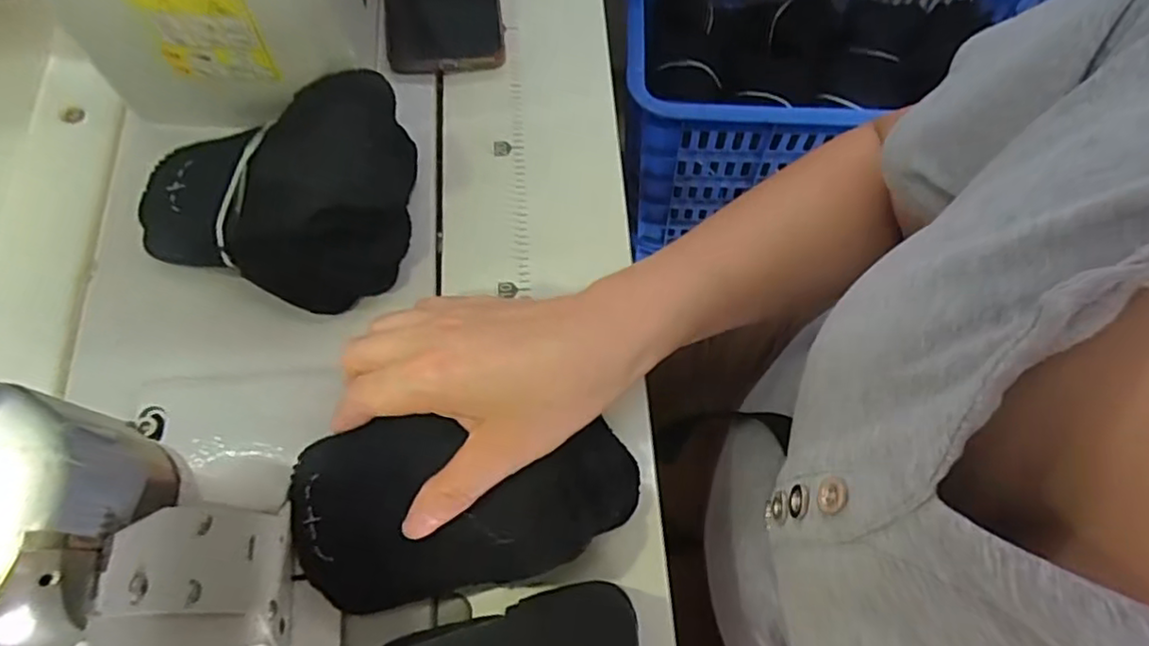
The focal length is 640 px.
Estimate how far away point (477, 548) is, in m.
0.28
